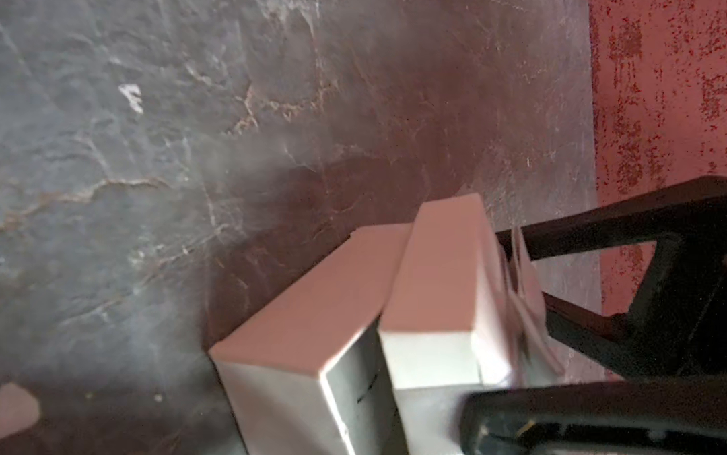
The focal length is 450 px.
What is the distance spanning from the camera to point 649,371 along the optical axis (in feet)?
0.554

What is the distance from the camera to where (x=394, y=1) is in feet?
0.608

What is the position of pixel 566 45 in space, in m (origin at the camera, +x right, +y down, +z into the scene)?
(0.180, -0.153, 0.452)

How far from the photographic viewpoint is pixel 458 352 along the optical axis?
0.088 meters

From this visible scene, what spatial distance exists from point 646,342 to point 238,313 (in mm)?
138

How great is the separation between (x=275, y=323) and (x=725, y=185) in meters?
0.137

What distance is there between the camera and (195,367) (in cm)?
9.9

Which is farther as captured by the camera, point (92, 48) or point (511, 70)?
point (511, 70)

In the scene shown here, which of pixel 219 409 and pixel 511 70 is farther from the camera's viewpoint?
pixel 511 70

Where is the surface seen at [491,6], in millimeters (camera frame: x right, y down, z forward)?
(71, -118, 283)

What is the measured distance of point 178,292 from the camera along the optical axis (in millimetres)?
96

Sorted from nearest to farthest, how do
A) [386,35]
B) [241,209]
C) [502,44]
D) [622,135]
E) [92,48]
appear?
[92,48] < [241,209] < [386,35] < [502,44] < [622,135]

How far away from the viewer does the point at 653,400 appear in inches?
3.34

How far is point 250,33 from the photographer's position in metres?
0.120

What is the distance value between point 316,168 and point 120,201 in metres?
0.065

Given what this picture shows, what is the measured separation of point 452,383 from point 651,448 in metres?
0.034

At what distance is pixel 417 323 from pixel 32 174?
0.247 ft

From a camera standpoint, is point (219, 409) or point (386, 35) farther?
point (386, 35)

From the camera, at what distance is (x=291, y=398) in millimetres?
92

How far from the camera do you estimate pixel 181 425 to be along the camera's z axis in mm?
94

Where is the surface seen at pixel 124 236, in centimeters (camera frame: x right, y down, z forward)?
(-4.9, 0.2, 8.7)

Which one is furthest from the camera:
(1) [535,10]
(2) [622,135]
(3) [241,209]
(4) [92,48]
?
(2) [622,135]

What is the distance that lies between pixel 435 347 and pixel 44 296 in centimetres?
7.2
